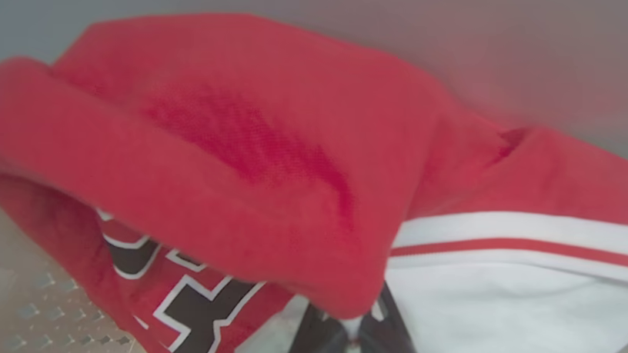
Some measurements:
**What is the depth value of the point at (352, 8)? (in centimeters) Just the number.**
11.8

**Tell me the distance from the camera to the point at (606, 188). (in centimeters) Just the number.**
10.9

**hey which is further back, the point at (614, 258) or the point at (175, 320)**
point at (175, 320)

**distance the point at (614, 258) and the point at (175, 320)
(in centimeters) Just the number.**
14.8

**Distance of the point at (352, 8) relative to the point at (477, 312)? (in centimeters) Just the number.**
9.8

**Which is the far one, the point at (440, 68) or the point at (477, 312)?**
point at (440, 68)

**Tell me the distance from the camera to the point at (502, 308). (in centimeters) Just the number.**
10.6

